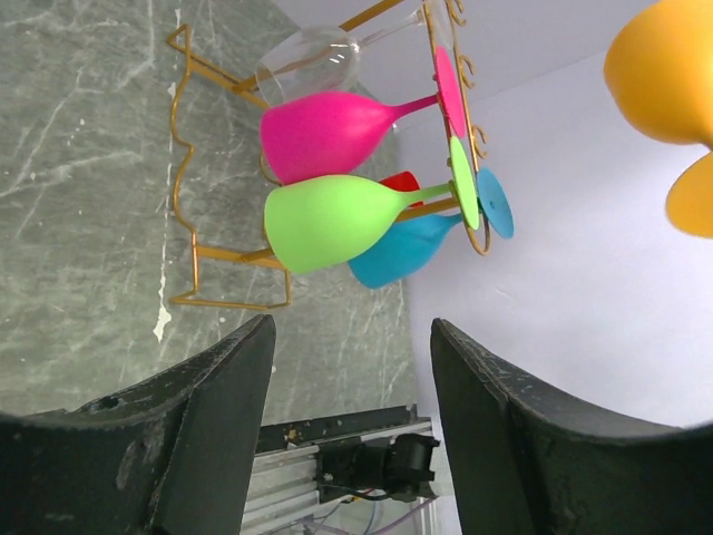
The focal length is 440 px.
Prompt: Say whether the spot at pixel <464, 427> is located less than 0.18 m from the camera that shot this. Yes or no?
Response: yes

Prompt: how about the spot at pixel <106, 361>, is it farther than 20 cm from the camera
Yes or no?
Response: yes

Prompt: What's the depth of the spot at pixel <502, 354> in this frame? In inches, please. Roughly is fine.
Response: 35 in

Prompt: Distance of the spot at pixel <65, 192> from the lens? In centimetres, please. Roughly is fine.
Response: 42 cm

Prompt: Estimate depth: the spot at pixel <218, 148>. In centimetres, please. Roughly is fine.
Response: 59 cm

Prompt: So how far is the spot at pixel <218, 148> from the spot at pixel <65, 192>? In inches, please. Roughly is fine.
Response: 9 in

